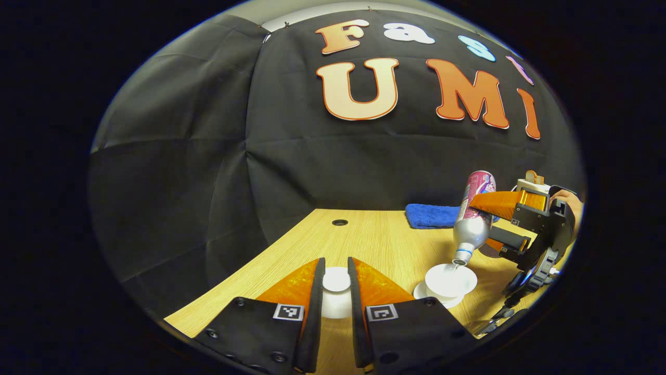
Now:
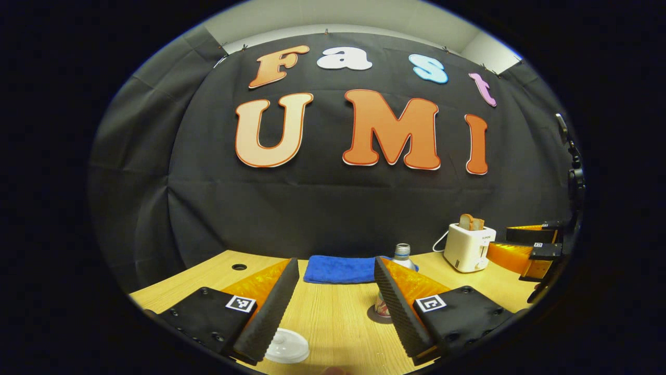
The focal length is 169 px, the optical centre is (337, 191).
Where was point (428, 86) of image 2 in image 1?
[484, 62]
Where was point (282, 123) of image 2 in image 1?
[374, 81]
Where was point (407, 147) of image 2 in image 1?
[483, 108]
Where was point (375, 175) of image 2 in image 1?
[463, 129]
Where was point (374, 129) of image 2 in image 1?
[457, 91]
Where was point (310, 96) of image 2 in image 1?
[395, 60]
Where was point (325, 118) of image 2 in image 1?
[414, 79]
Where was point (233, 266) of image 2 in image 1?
[333, 223]
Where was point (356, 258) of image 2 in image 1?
[447, 206]
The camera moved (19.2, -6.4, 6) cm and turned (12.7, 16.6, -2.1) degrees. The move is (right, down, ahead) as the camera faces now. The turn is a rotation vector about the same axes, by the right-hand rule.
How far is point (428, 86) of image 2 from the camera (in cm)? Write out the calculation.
In image 1: (484, 62)
Lens distortion: too large to triangulate
Depth by eye ≈ 49.1 cm
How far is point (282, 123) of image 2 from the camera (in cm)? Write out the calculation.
In image 1: (374, 81)
Lens distortion: too large to triangulate
Depth by eye ≈ 55.3 cm
